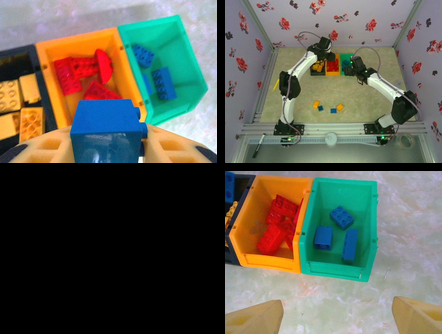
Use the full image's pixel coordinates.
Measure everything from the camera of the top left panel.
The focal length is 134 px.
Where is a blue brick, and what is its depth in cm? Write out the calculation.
Pixel: (106, 124)
Opposite edges: (70, 131), (147, 131)
Apparent size = 147 - 70 = 77 px
Real size ≈ 4.4 cm
Distance = focal length * real size / apparent size = 134 * 4.4 / 77 = 7.7 cm
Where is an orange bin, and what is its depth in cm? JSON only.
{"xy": [77, 35], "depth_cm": 19.1}
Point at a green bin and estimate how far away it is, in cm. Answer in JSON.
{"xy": [190, 68], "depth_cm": 23.5}
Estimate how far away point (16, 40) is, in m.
0.25
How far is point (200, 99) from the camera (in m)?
0.24
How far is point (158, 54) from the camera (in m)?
0.30
